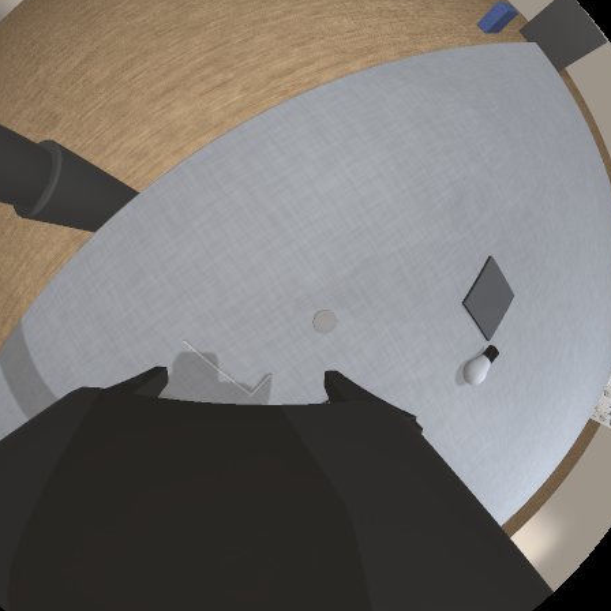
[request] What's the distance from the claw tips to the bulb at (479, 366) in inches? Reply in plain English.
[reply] The straight-line distance between the gripper tips and the bulb at (479, 366) is 9.6 inches.
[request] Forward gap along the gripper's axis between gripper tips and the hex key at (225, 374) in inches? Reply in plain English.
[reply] The gripper's remaining advance to be level with the hex key at (225, 374) is 4.0 inches.
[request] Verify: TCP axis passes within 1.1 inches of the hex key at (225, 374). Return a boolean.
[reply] False
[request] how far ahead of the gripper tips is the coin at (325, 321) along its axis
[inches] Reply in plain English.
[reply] Projected onto the approach axis, the distance from the fingertips to the coin at (325, 321) comes to 4.1 inches.
